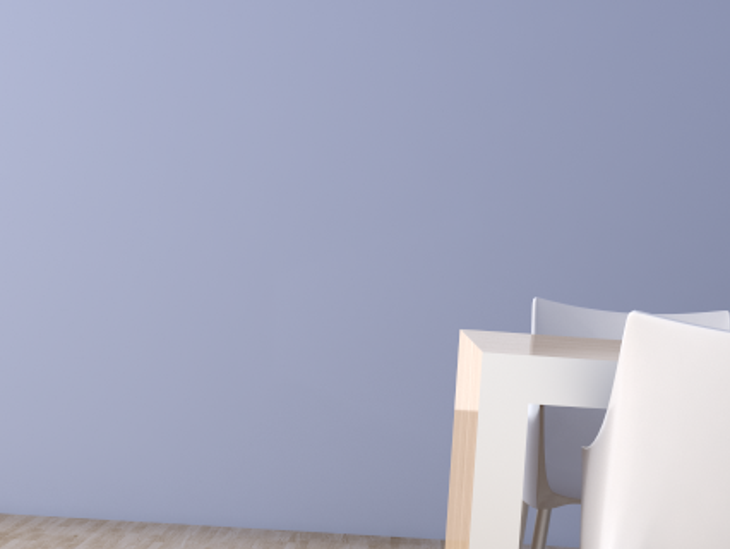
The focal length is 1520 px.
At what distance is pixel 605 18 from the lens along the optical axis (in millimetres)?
4779

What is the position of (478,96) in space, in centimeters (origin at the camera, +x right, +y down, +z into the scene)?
(36, -56, 479)

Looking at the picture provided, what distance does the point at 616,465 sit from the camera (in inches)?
74.2

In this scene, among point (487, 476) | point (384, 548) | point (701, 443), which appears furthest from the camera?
point (384, 548)

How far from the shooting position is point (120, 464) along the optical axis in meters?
4.82

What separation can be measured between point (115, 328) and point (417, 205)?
1.02 meters

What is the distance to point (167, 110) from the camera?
15.8 feet

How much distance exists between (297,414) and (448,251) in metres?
0.70

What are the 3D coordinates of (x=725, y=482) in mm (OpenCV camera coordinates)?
(439, 253, 1815)

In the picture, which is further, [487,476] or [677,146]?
[677,146]

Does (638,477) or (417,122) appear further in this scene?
(417,122)

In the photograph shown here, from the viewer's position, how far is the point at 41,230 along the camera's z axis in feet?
15.8

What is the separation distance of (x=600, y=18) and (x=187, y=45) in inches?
51.0

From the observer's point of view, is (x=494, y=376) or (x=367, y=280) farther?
(x=367, y=280)

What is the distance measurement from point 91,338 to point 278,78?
1.00 meters

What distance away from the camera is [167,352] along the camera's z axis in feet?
15.8

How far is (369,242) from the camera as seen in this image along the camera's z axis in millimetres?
4800

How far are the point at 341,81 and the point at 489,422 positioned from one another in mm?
2850

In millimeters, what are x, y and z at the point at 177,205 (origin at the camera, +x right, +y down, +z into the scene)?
(-580, -215, 4819)

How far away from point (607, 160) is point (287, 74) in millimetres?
1041

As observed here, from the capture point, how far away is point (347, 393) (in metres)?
4.80

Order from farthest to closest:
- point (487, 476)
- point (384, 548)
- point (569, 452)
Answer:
point (384, 548)
point (569, 452)
point (487, 476)

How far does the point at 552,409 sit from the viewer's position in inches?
129
